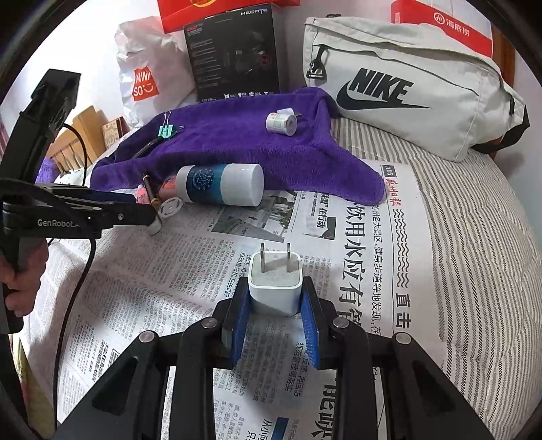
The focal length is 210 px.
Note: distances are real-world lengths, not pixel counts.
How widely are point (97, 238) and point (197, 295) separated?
7.9 cm

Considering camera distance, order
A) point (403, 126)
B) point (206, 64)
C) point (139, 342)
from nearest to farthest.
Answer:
1. point (139, 342)
2. point (403, 126)
3. point (206, 64)

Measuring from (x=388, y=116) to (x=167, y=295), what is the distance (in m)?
0.33

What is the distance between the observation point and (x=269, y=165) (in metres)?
0.17

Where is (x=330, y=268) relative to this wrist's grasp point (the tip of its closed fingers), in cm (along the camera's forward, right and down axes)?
(0.1, 3.5, -1.2)

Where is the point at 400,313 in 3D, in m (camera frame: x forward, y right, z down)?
(0.103, 0.077, 0.051)

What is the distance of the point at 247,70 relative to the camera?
0.35m

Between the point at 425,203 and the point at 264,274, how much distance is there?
167mm

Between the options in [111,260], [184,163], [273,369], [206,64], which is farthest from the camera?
[206,64]

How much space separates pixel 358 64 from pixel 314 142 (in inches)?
7.61

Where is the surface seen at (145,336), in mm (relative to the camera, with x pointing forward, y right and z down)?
(61, -50, 41)

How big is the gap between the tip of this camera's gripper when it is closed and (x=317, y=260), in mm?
32

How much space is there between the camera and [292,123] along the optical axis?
0.24 meters

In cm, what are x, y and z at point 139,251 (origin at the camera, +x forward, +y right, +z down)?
(15.5, -12.0, 1.9)

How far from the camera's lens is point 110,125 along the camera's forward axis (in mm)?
595

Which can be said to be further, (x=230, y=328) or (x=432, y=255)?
(x=432, y=255)

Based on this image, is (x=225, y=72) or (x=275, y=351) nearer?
(x=275, y=351)

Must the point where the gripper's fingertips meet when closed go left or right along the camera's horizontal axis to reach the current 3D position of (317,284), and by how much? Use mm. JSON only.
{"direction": "right", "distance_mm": 25}

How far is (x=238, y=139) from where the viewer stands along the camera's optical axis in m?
0.26

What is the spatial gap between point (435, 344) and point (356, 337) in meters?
0.08

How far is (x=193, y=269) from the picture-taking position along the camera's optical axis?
0.459 ft

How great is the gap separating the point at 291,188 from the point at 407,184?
0.11m

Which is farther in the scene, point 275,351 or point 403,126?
point 403,126

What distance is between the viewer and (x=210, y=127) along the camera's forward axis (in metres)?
0.31

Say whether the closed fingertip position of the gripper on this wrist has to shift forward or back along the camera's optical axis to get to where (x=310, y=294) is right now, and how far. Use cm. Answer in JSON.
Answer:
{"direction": "back", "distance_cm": 3.5}

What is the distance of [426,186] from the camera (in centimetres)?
17.7

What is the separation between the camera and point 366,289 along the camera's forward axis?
11.7 cm
